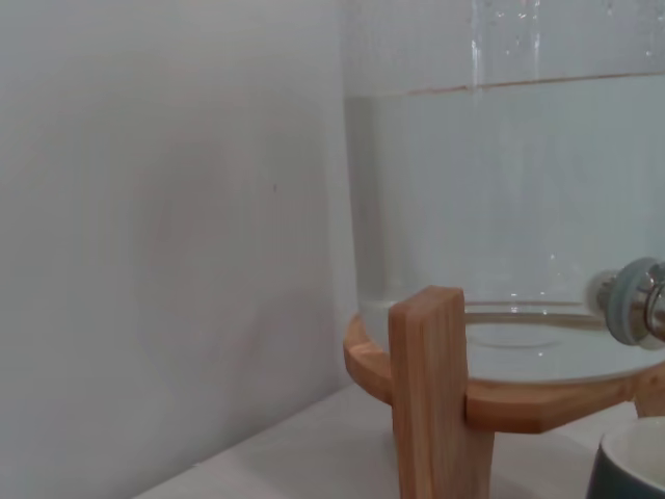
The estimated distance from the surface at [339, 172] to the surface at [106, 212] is 18.4 cm.
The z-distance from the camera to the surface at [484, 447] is 24.9 cm.
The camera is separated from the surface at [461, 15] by 23.1 cm.
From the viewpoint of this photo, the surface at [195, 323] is 39.7 cm away.
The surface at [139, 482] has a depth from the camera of 38.5 cm.
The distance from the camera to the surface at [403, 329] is 21.1 cm.
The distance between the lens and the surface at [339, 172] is 47.0 cm.
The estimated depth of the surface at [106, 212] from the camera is 34.4 cm.
